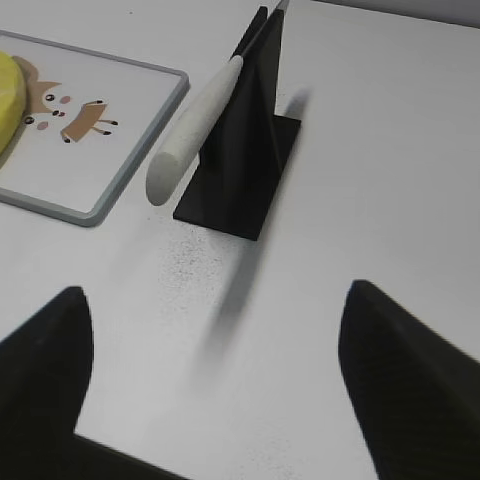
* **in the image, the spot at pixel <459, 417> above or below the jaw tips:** below
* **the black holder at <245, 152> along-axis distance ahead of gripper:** 11.7 inches
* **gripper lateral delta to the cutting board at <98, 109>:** 4.6 inches to the left
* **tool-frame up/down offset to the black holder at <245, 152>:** 1.7 inches down
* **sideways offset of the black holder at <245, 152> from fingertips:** 1.1 inches to the right
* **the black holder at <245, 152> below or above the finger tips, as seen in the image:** above
